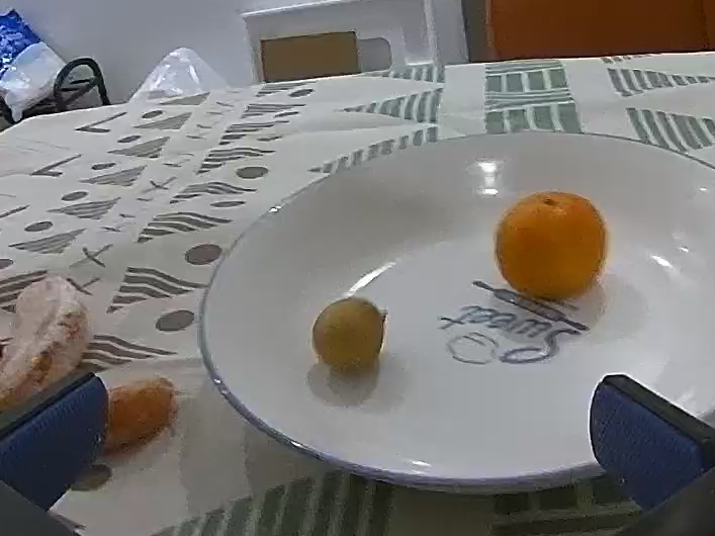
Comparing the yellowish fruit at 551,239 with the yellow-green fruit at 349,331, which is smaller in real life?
the yellow-green fruit

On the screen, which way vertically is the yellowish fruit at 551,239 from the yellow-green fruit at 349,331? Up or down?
up

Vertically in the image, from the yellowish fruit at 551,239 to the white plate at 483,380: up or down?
down

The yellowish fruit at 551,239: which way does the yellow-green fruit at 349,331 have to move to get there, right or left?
right

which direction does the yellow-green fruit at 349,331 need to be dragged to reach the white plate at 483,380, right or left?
right

